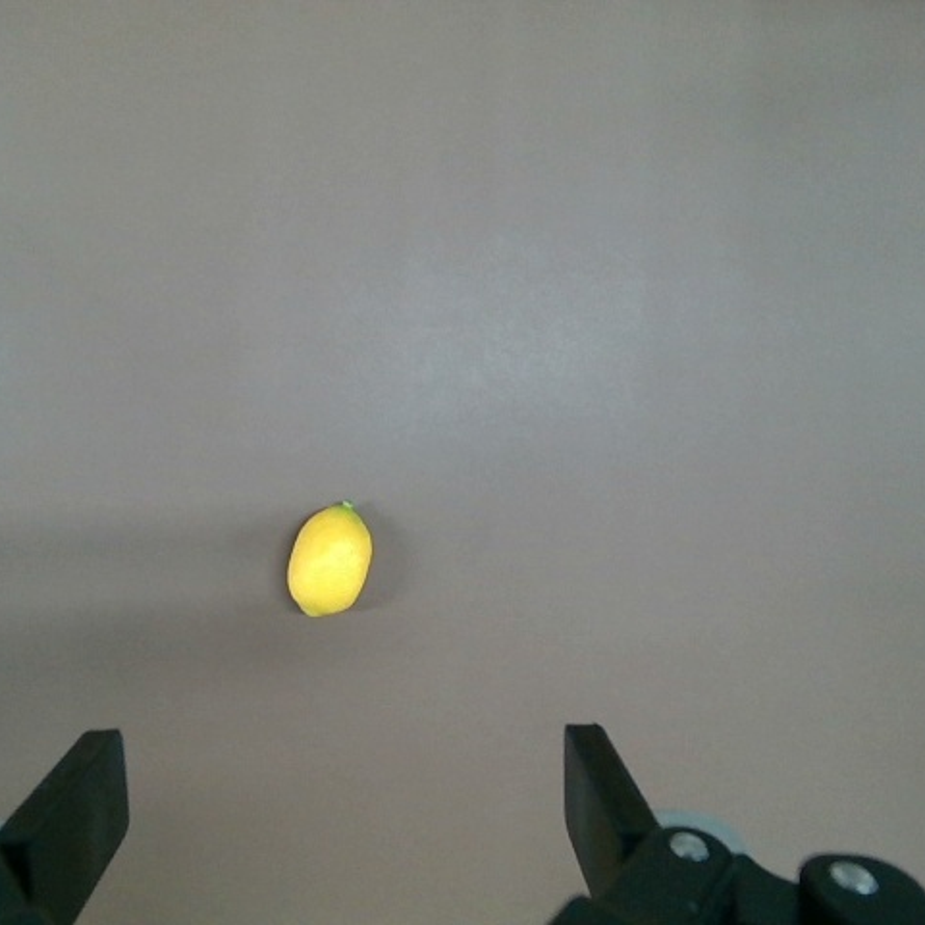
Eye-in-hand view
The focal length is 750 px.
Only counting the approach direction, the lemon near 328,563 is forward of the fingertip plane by 15.4in.
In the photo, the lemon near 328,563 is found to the left of the gripper.
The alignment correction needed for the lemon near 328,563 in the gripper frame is 1.4in left and 2.3in down.
